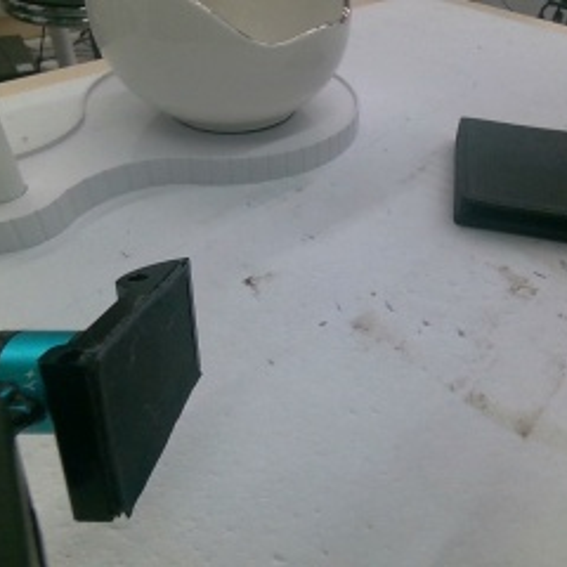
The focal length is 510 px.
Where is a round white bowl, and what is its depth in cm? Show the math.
Location: (223, 62)
Edges: (114, 66), (334, 66)
Size in pixels = 334 - 114 = 220 px
True size ≈ 10.9 cm
Distance = focal length * true size / size in pixels = 510 * 10.9 / 220 = 25.3 cm
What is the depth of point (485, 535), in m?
0.145
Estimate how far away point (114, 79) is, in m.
0.332
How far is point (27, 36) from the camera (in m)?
2.032
